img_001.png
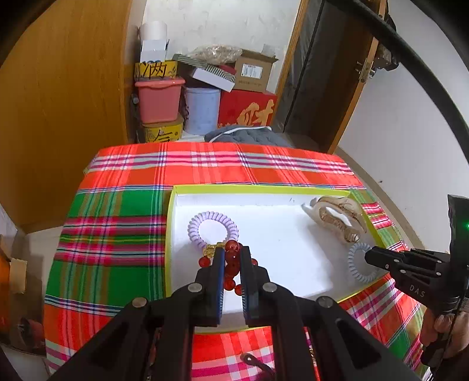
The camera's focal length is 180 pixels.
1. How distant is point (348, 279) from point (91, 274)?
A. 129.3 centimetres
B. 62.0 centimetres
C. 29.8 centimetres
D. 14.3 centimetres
C
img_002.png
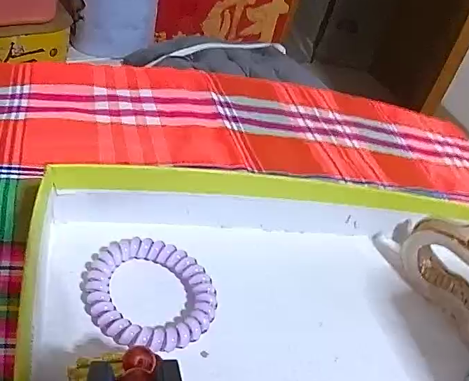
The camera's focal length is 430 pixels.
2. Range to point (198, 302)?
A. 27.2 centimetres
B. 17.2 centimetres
B
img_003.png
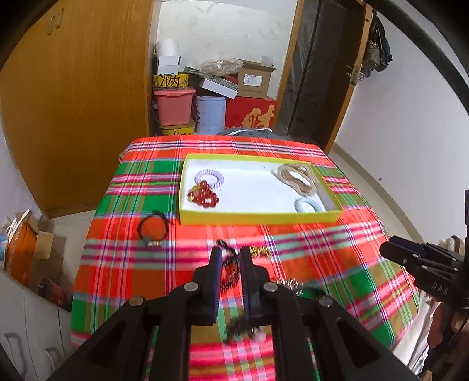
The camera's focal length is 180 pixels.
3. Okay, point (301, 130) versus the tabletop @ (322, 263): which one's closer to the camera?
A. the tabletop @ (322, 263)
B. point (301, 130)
A
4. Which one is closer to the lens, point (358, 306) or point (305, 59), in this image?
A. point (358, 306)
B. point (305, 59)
A
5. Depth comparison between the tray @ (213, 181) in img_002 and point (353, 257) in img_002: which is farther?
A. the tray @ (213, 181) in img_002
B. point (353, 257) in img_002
B
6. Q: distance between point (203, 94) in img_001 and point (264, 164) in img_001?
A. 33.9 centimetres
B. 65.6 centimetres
B
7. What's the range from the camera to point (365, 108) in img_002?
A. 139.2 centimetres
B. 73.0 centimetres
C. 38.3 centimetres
C
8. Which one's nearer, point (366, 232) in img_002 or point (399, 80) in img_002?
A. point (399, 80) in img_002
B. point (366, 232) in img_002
B
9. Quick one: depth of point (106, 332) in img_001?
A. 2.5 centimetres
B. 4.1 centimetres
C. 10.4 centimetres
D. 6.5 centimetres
B
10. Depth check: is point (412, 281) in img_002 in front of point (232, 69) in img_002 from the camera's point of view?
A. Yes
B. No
A
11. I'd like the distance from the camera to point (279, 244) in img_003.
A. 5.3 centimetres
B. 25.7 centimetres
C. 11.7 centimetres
B
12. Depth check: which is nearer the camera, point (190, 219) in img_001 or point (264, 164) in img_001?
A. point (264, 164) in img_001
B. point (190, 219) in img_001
B
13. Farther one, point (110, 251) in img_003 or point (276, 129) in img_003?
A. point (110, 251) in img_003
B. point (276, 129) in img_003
B
